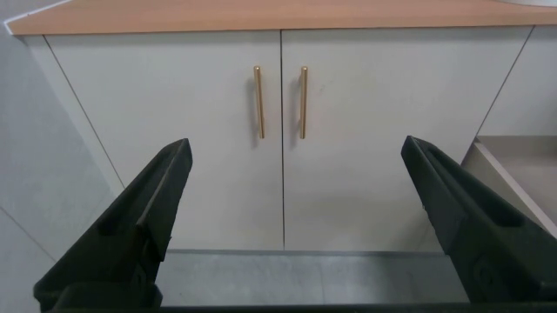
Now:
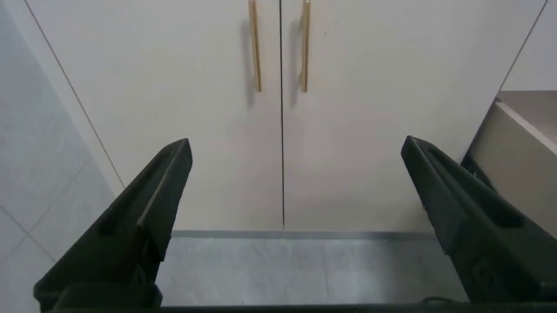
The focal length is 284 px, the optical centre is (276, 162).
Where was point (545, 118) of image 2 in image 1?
[519, 156]
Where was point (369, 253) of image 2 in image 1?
[363, 269]
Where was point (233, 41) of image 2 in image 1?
[239, 95]
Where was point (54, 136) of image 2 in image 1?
[77, 174]
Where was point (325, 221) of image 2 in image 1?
[322, 241]
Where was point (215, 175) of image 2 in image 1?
[221, 203]
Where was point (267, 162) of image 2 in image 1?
[269, 192]
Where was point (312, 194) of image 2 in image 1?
[310, 219]
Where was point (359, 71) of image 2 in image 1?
[351, 119]
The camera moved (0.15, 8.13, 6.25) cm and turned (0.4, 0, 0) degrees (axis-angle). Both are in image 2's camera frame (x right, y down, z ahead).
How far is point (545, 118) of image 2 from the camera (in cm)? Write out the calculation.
Same point in image 1: (519, 156)
Lens distortion: too large to triangulate
Estimated depth ≈ 55.8 cm
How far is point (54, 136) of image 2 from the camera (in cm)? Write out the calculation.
Same point in image 1: (77, 174)
Lens distortion: small
With the camera's turn undone = (77, 174) rotated by (-0.4, 0, 0) degrees = (77, 176)
Shift in y = 176 - 136 = 40 px
Pixels from centre = 176 - 162 = 14 px
Depth = (focal length × move down - pixels from centre × move ahead) / shift = (284 × 8.13 - 14 × 6.25) / 40 = (2308.92 - 87.5) / 40 = 2221.42 / 40 = 55.5 cm
